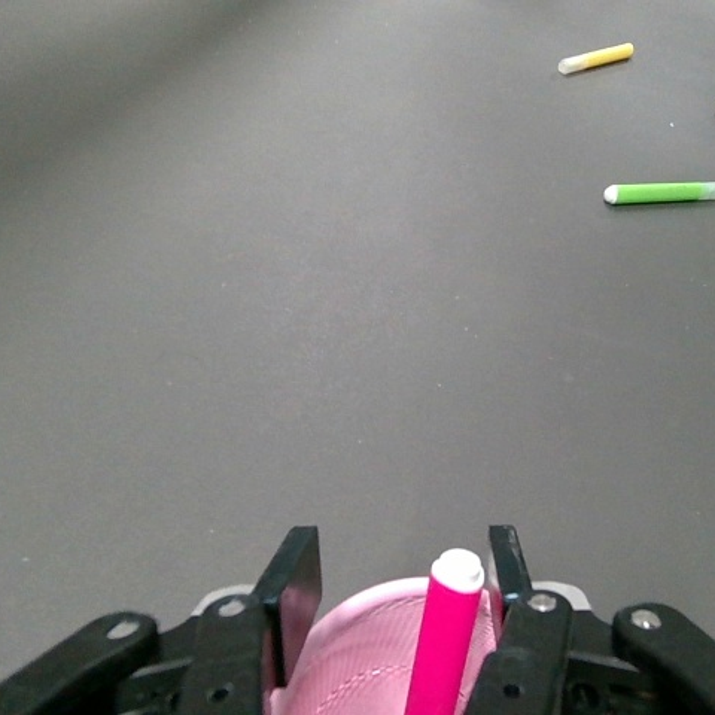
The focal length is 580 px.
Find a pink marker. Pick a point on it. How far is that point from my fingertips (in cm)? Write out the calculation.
Where the fingertips would meet: pixel (404, 582), depth ≈ 16.4 cm
Pink marker: pixel (455, 587), depth ≈ 14.8 cm
Ahead = object depth − fingertip depth = 14.8 − 16.4 = -1.6 cm
Right of the fingertips ≈ 1.4 cm
Down from the fingertips ≈ -0.5 cm
Straight-line distance = √(ahead² + right² + down²) = √((-1.6)² + 1.4² + (-0.5)²) = 2.2 cm
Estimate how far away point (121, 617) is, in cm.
11.0
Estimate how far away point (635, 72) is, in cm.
68.8
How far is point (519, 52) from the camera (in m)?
0.671
